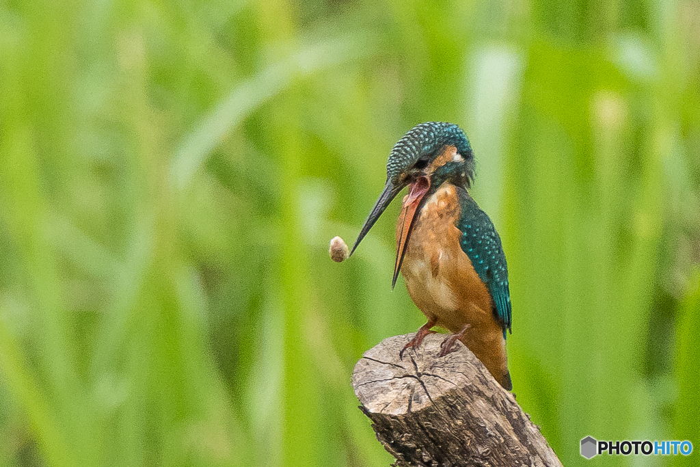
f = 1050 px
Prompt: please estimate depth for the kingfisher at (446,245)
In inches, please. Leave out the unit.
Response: 19.0

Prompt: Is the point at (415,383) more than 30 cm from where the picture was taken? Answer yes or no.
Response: yes

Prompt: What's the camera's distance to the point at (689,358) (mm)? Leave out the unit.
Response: 630

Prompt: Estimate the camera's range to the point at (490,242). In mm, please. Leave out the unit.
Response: 484

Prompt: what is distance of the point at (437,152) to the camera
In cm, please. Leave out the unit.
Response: 45.9

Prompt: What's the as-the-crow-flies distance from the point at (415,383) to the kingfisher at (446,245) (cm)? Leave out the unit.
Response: 6.8

